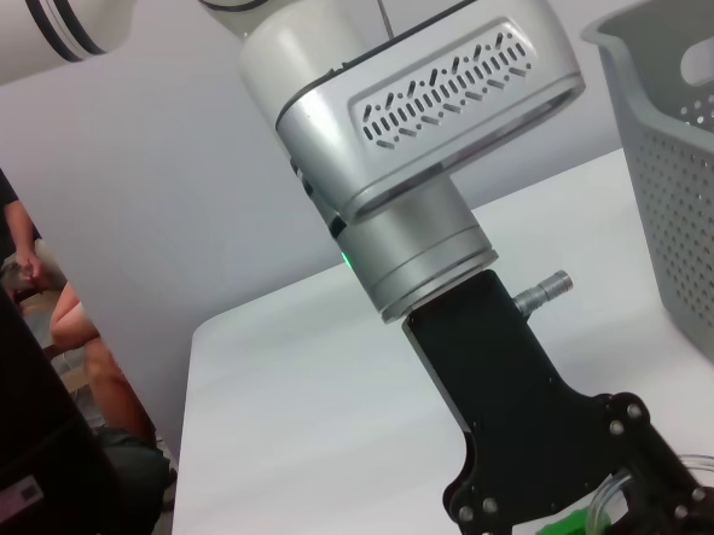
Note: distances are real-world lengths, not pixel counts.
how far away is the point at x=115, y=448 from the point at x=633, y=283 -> 99.8 cm
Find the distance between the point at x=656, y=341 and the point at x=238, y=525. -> 28.9 cm
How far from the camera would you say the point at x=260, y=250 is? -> 75.5 cm
